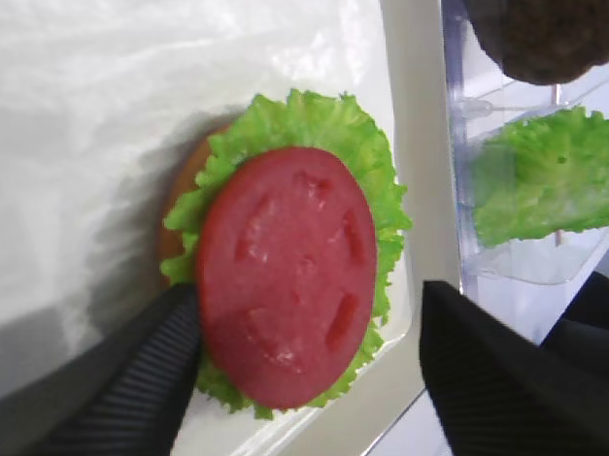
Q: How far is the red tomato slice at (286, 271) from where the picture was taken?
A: 15.2 cm
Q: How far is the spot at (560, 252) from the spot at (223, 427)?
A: 24.6 cm
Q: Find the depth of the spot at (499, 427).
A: 7.9 cm
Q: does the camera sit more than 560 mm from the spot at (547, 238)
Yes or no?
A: No
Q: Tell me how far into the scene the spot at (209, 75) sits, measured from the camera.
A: 15.4 cm
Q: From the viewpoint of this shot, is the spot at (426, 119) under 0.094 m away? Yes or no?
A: No
